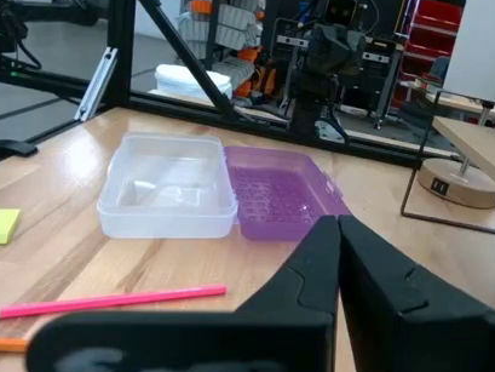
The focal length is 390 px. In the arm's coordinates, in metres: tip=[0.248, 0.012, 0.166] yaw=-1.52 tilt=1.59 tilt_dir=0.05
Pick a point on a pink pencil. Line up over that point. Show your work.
Pink pencil: at (35, 308)
Going straight down, the gripper lands: below the image
Gap right in the image ≈ -0.166 m
Gap up in the image ≈ 0.127 m
Image right, in the arm's axes = (cos(yaw), sin(yaw)) = (cos(-1.52), sin(-1.52)) = (0.051, -0.999)
Image up, in the arm's axes = (-sin(yaw), cos(yaw)) = (0.999, 0.051)
Move = gap right * image right + gap up * image up = -0.166 * (0.051, -0.999) + 0.127 * (0.999, 0.051) = (0.118, 0.172) m
Goal = tip + move = (0.248, 0.012) + (0.118, 0.172) = (0.366, 0.184) m
Distance to move = sqrt(0.118^2 + 0.172^2) = 0.209 m
Lined up before the move (within 0.02 m)? 0.209 >= 0.02, so no
